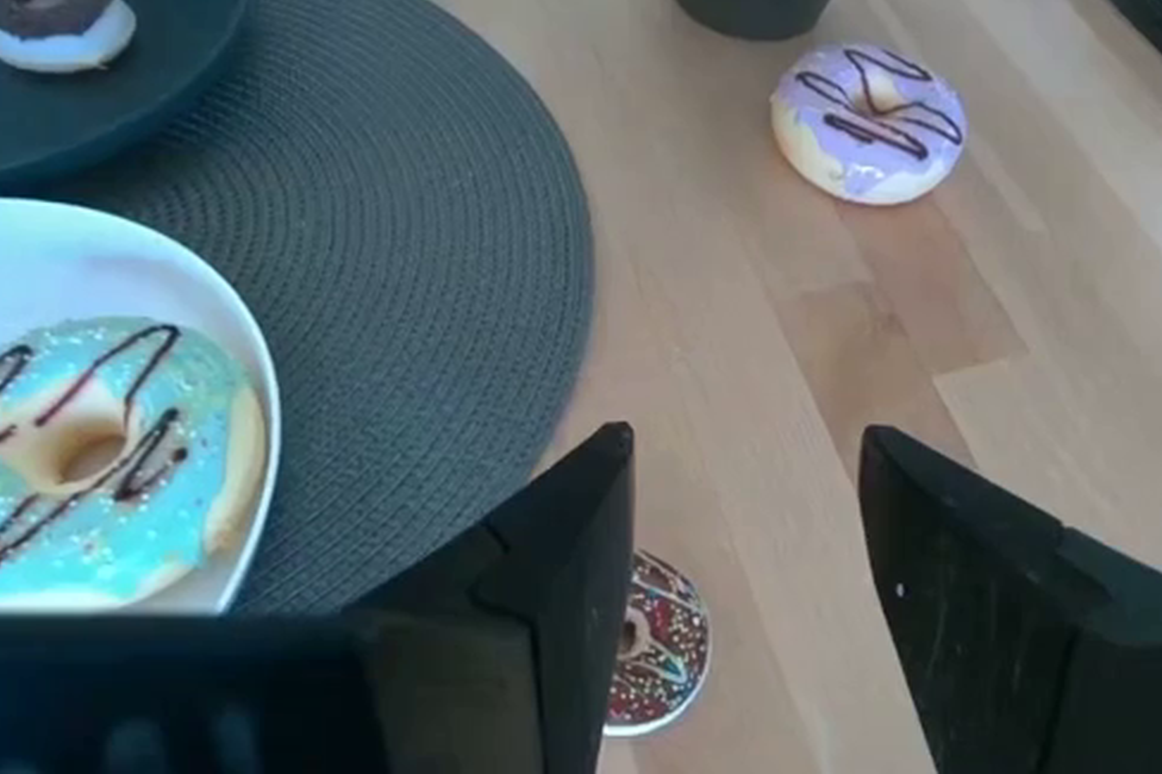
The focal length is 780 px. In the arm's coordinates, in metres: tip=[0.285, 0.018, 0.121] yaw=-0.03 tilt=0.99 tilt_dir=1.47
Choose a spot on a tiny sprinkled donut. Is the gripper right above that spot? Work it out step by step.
Tiny sprinkled donut: pixel (651, 632)
Where the gripper would land: (674, 675)
Gap right in the picture ≈ -0.006 m
Gap up in the picture ≈ 0.011 m
Picture right, in the arm's axes = (cos(yaw), sin(yaw)) = (cos(-0.03), sin(-0.03)) = (1.000, -0.030)
Picture up, in the arm's axes = (-sin(yaw), cos(yaw)) = (0.030, 1.000)
Move = gap right × picture right + gap up × picture up = -0.006 × (1.000, -0.030) + 0.011 × (0.030, 1.000) = (-0.006, 0.011) m
Goal = tip + move = (0.285, 0.018) + (-0.006, 0.011) = (0.279, 0.029) m
Distance to move = √((-0.006)² + 0.011²) = 0.013 m
Lined up (within 0.02 m)? 0.013 < 0.02, so yes
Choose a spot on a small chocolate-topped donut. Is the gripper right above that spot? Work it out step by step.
Small chocolate-topped donut: pixel (53, 13)
Where the gripper would land: (674, 675)
Gap right in the picture ≈ -0.244 m
Gap up in the picture ≈ 0.223 m
Picture right, in the arm's axes = (cos(yaw), sin(yaw)) = (cos(-0.03), sin(-0.03)) = (1.000, -0.030)
Picture up, in the arm's axes = (-sin(yaw), cos(yaw)) = (0.030, 1.000)
Move = gap right × picture right + gap up × picture up = -0.244 × (1.000, -0.030) + 0.223 × (0.030, 1.000) = (-0.237, 0.230) m
Goal = tip + move = (0.285, 0.018) + (-0.237, 0.230) = (0.048, 0.248) m
Distance to move = √((-0.237)² + 0.230²) = 0.330 m
Lined up (within 0.02 m)? 0.330 ≥ 0.02, so no
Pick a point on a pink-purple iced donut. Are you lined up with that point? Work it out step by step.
Pink-purple iced donut: pixel (872, 120)
Where the gripper would land: (674, 675)
Gap right in the picture ≈ 0.078 m
Gap up in the picture ≈ 0.212 m
Picture right, in the arm's axes = (cos(yaw), sin(yaw)) = (cos(-0.03), sin(-0.03)) = (1.000, -0.030)
Picture up, in the arm's axes = (-sin(yaw), cos(yaw)) = (0.030, 1.000)
Move = gap right × picture right + gap up × picture up = 0.078 × (1.000, -0.030) + 0.212 × (0.030, 1.000) = (0.084, 0.210) m
Goal = tip + move = (0.285, 0.018) + (0.084, 0.210) = (0.369, 0.228) m
Distance to move = √(0.084² + 0.210²) = 0.226 m
Lined up (within 0.02 m)? 0.226 ≥ 0.02, so no
